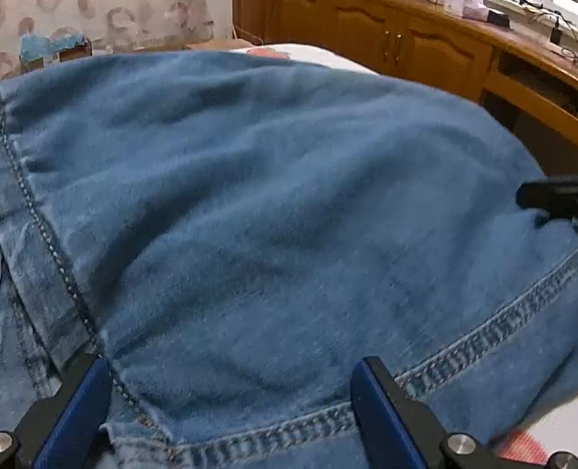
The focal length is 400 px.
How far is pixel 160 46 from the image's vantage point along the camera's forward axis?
6.151 ft

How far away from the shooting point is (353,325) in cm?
12.2

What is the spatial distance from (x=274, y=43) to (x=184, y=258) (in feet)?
6.733

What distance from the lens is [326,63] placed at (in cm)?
41.8

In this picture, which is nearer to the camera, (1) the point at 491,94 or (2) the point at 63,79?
(2) the point at 63,79

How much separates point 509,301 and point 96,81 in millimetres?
209

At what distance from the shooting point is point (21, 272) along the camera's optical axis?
10.9 centimetres

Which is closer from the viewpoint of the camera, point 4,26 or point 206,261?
point 206,261

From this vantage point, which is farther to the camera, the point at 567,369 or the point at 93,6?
the point at 93,6

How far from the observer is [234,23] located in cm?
210.5

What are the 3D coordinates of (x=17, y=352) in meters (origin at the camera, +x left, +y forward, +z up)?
(0.086, 0.102, -0.037)

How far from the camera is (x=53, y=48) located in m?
1.483

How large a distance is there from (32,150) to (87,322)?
86 mm

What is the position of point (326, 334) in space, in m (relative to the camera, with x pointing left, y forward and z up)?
(-0.012, 0.118, -0.030)

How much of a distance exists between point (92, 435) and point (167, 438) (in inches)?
0.78

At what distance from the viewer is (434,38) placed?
121.0cm

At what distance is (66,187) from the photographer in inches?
5.17
